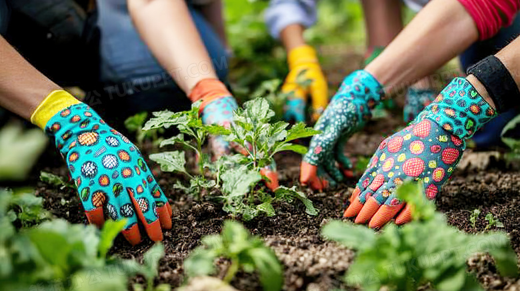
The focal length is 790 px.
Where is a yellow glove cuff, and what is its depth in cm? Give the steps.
Location: (52, 107)
Edge pixels: (31, 122), (69, 94)
Size in pixels = sqrt((69 - 31)^2 + (122 - 94)^2) = 47 px
Actual size ≈ 6.3 cm
Distance from the camera = focal length * actual size / size in pixels = 790 * 6.3 / 47 = 105.9 cm
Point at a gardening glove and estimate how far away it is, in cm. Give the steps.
Location: (419, 154)
Edge pixels: (355, 222), (478, 94)
Size in pixels = sqrt((478 - 355)^2 + (222 - 94)^2) = 178 px
Actual size ≈ 23.7 cm
Distance from the camera = focal length * actual size / size in pixels = 790 * 23.7 / 178 = 105.2 cm
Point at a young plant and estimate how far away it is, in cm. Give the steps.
Location: (264, 134)
Edge pixels: (219, 132), (305, 147)
Size in pixels = sqrt((305 - 219)^2 + (147 - 132)^2) = 87 px
Actual size ≈ 11.5 cm
Distance from the camera = focal length * actual size / size in pixels = 790 * 11.5 / 87 = 104.4 cm
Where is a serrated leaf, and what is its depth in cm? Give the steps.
Location: (239, 181)
Edge pixels: (222, 186), (259, 174)
Size in pixels = sqrt((259 - 222)^2 + (186 - 174)^2) = 39 px
Actual size ≈ 4.9 cm
Distance from the camera = focal length * actual size / size in pixels = 790 * 4.9 / 39 = 99.3 cm
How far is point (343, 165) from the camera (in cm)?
123.2
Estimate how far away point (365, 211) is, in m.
1.04
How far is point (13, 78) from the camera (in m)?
1.05
